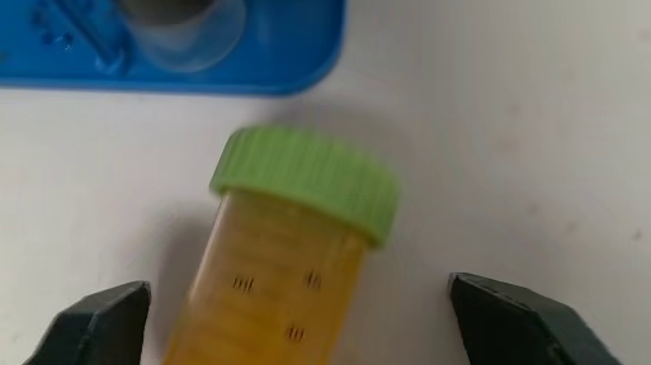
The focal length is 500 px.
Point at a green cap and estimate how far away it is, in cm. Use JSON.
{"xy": [309, 179], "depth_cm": 8.8}
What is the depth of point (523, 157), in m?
0.106
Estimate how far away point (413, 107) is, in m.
0.111
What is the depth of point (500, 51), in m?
0.111
